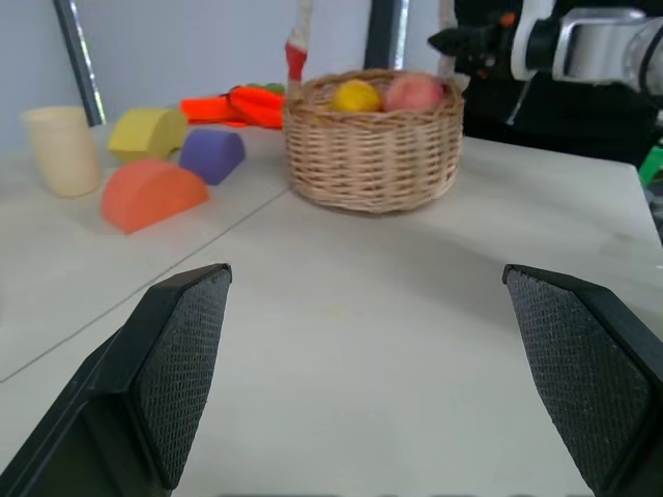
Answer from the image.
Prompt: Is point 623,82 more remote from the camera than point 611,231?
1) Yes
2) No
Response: 2

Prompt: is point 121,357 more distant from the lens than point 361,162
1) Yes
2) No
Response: 2

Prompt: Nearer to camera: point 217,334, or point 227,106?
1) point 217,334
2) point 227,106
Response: 1

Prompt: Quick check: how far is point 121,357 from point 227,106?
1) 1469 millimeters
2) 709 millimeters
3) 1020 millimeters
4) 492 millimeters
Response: 2

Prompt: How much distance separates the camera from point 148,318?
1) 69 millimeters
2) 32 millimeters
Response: 1

